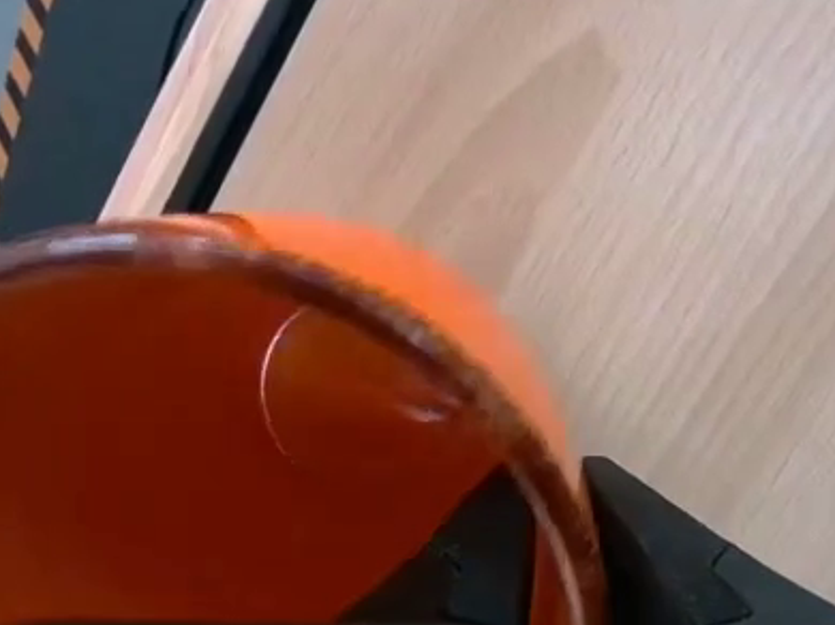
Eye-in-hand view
How would you describe where the wooden board @ (784, 189) is, relative to the fingers, on all three gripper axes in centimetres? Count right and down and forward as positive. Answer: (5.7, -3.9, 7.4)
